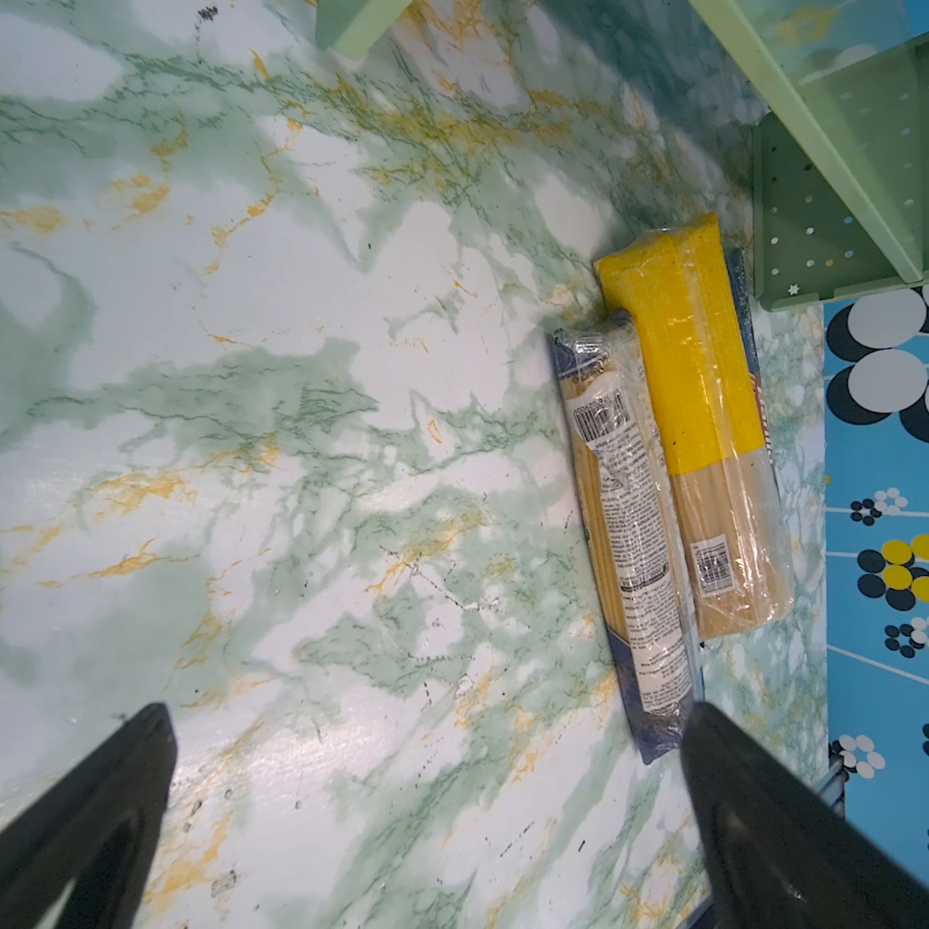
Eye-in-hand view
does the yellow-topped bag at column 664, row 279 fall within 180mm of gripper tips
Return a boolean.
false
